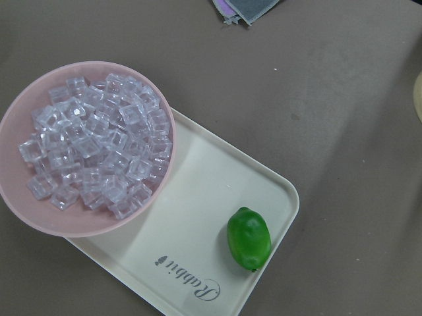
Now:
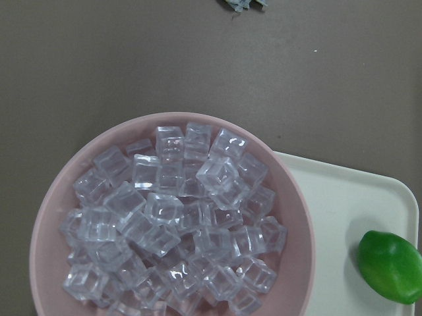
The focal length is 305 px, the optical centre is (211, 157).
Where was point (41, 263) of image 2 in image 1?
[9, 124]
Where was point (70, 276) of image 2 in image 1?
[25, 143]
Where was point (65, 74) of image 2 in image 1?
[91, 33]
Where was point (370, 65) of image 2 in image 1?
[316, 93]
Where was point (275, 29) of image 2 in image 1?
[250, 44]
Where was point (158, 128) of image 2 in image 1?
[111, 74]
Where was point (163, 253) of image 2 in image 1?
[86, 155]
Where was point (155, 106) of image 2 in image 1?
[139, 71]
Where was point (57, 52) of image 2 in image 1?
[92, 17]
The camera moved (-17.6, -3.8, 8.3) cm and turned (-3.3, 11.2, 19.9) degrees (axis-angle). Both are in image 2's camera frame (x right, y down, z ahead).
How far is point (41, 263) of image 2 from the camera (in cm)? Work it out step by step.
In image 1: (9, 124)
Lens distortion: small
Corrected for the turn = (9, 124) rotated by (3.3, -11.2, -19.9) degrees = (-93, 194)
Disparity in x = -93 − 41 = -134 px
Pixels from centre = -93 − 211 = -304 px
Depth = (focal length × move right − pixels from centre × move ahead) ÷ disparity = (305 × (-17.6) − (-304) × 8.3) ÷ (-134) = (-5368 − (-2523.2)) ÷ (-134) = -2844.8 ÷ (-134) = 21.2 cm
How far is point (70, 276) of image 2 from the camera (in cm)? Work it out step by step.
In image 1: (25, 143)
Lens distortion: small
Corrected for the turn = (25, 143) rotated by (3.3, -11.2, -19.9) degrees = (-63, 208)
Disparity in x = -63 − 70 = -133 px
Pixels from centre = -63 − 211 = -274 px
Depth = (focal length × move right − pixels from centre × move ahead) ÷ disparity = (305 × (-17.6) − (-274) × 8.3) ÷ (-133) = (-5368 − (-2274.2)) ÷ (-133) = -3093.8 ÷ (-133) = 23.3 cm
